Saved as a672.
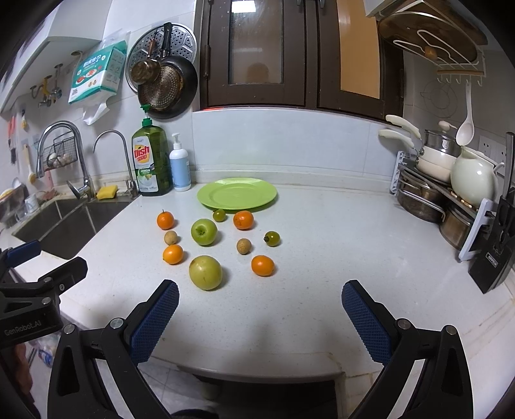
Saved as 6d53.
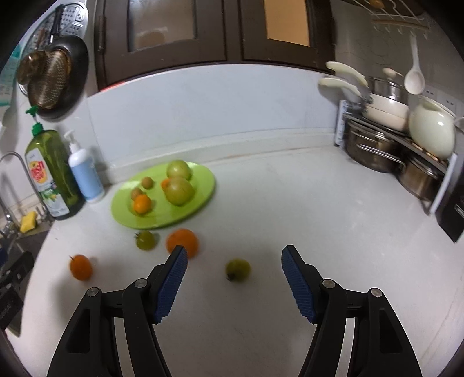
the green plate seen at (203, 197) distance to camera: 30.3 centimetres
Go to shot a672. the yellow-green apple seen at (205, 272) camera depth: 25.5 centimetres
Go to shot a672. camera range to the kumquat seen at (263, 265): 29.1 centimetres
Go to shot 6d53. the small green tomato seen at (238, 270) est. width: 2.9 centimetres
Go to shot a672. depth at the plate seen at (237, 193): 56.9 centimetres
